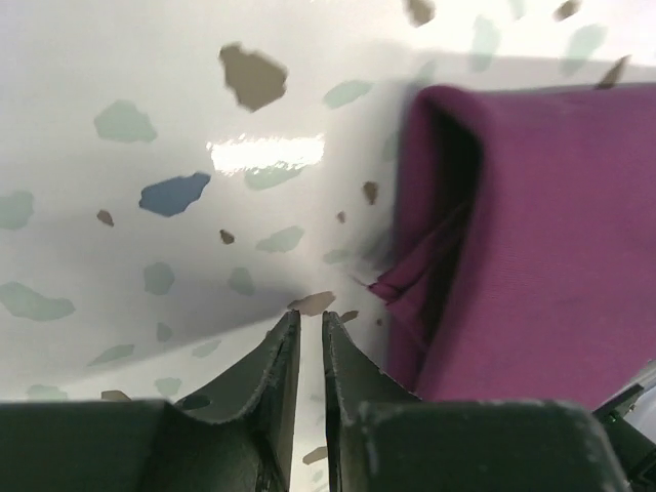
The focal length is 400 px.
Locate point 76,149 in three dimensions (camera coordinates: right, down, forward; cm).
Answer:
(-6.1, -2.4, 9.4)

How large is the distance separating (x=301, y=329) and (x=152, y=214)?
7.9 cm

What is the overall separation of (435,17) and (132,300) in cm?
12.7

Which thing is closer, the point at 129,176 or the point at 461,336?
the point at 129,176

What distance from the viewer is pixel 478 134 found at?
10.7 cm

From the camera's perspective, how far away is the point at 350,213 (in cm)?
14.6

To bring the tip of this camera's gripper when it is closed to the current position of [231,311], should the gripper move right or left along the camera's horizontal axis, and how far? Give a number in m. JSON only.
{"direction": "left", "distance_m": 0.029}

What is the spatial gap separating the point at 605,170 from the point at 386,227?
76 millimetres

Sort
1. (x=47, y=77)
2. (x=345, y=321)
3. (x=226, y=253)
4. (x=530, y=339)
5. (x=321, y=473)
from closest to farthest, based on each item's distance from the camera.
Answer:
(x=47, y=77)
(x=226, y=253)
(x=530, y=339)
(x=345, y=321)
(x=321, y=473)

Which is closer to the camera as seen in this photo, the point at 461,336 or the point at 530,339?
the point at 461,336

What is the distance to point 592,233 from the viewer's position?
13.8 centimetres

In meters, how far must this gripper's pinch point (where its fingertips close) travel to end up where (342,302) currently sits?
0.024

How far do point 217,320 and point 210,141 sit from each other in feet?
0.209

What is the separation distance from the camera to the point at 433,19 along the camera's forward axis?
12.3cm

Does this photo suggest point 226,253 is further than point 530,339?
No

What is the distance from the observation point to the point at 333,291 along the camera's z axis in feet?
0.535

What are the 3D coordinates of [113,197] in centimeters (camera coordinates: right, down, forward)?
(-5.8, -1.4, 10.3)

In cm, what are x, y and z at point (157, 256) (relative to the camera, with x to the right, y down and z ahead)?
(-5.2, 0.2, 11.8)

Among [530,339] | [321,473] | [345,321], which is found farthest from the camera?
[321,473]

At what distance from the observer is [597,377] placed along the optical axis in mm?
207

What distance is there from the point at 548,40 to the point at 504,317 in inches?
4.23

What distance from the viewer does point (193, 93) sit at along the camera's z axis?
3.95 inches

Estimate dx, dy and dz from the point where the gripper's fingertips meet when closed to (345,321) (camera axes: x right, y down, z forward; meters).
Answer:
(0.013, 0.007, 0.029)

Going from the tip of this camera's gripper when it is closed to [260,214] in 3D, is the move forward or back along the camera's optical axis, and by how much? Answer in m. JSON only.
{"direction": "back", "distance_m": 0.020}

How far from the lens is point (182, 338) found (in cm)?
13.8

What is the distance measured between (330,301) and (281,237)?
4.2cm

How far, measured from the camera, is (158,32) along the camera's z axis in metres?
0.090
